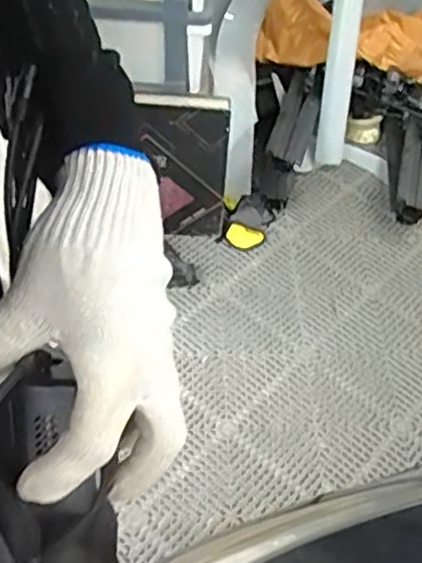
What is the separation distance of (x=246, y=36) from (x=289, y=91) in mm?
166

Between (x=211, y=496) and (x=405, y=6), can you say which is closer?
(x=211, y=496)

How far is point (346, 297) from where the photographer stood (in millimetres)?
1582

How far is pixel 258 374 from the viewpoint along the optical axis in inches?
58.84

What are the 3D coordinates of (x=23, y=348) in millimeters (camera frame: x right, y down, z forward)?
(-94, 34, 345)

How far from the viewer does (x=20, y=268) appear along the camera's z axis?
349 millimetres

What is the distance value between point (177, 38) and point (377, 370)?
797 mm

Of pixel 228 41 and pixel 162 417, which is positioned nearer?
pixel 162 417

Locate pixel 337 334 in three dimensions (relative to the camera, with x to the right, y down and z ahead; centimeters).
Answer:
(29.0, 12.2, 153.2)

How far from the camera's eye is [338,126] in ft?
5.701

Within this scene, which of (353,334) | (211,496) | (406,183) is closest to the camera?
(211,496)

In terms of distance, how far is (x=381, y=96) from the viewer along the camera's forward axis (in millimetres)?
1668

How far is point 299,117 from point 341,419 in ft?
2.483

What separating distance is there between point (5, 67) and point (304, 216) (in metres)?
1.363

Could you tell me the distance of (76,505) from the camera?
35.8 centimetres

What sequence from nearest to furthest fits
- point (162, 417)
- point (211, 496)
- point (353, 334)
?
1. point (162, 417)
2. point (211, 496)
3. point (353, 334)

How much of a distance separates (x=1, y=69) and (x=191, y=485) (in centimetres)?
108.6

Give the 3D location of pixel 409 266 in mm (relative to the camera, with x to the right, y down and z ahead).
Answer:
(474, -33, 1609)

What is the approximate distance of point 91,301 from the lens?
1.121 ft

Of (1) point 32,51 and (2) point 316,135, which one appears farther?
(2) point 316,135

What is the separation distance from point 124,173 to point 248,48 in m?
1.457

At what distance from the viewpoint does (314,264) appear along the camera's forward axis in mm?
1636

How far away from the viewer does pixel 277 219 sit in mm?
1684
